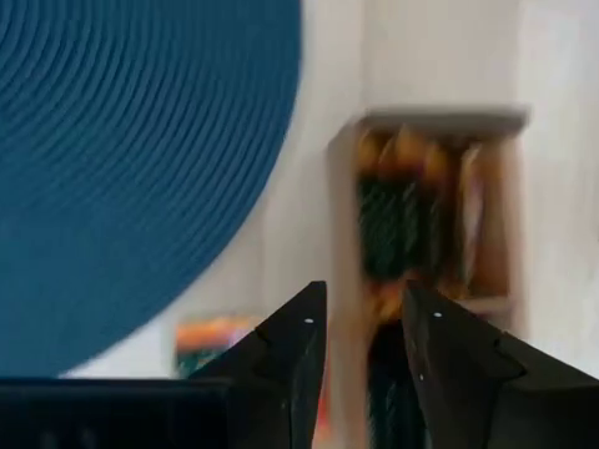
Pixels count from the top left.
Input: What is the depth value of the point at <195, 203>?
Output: roughly 20.6 centimetres
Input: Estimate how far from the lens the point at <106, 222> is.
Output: roughly 20.1 centimetres
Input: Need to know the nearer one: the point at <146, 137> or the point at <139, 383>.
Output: the point at <139, 383>
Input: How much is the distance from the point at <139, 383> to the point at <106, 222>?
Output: roughly 18.2 centimetres
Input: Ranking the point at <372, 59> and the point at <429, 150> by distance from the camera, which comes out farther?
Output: the point at <372, 59>
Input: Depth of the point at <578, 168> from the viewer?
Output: roughly 23.2 centimetres
